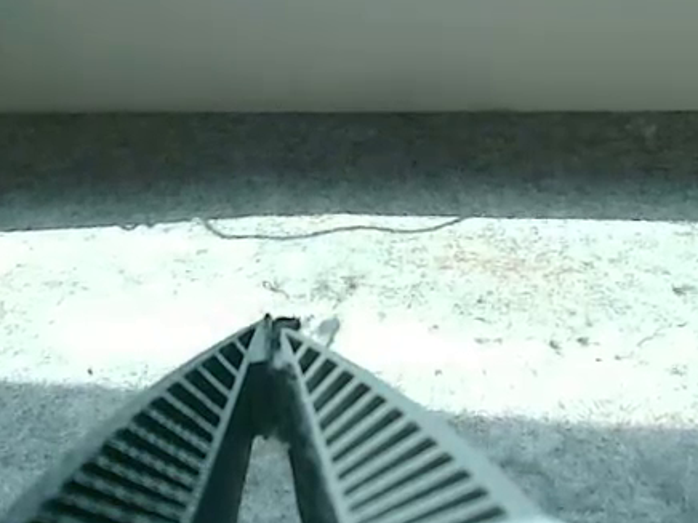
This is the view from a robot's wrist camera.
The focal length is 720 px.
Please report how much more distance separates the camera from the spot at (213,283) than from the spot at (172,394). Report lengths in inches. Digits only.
10.5

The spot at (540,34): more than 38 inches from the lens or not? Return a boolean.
false

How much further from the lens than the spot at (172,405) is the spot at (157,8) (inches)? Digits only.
14.4

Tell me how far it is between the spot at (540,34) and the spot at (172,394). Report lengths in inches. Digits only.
16.3

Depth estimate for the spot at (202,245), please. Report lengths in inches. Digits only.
15.9

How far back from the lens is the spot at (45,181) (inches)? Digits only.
18.2

